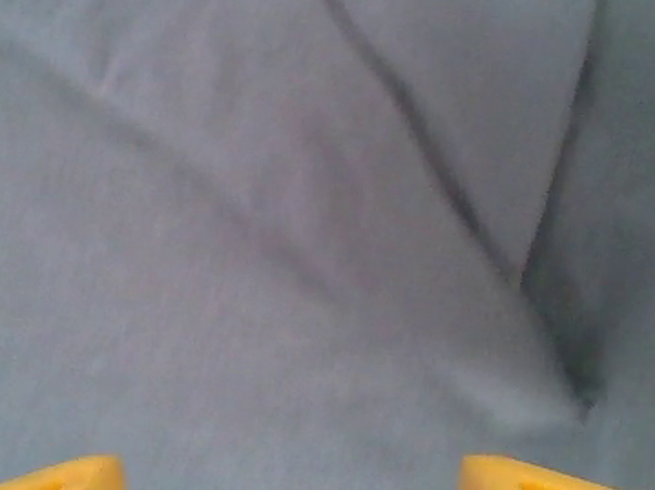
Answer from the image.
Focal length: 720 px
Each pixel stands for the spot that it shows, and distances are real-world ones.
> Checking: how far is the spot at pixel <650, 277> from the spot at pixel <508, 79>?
around 0.072 m
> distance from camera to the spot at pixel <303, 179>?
around 0.229 m
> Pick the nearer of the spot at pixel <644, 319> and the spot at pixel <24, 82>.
the spot at pixel <644, 319>
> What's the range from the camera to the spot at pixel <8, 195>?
around 0.247 m
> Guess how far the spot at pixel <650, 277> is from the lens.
around 0.204 m
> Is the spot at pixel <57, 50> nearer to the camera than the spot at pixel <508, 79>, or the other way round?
the spot at pixel <508, 79>
